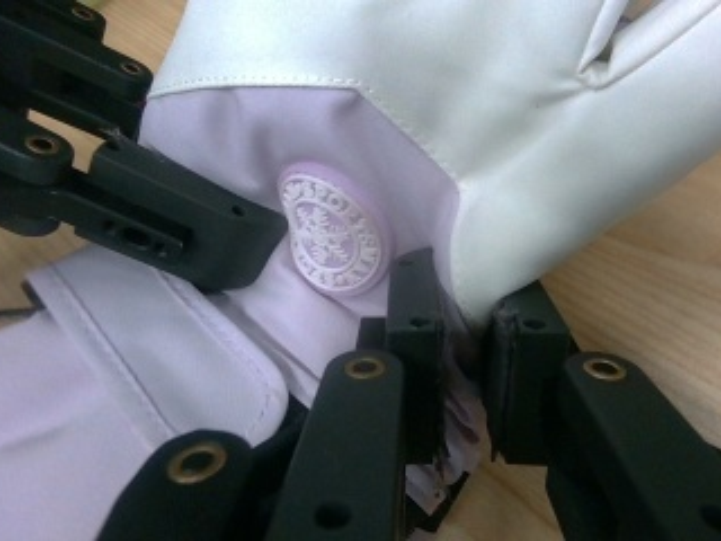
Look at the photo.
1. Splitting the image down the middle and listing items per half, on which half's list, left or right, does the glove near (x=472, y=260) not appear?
left
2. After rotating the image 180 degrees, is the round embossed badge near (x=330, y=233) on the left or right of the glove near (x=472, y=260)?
right
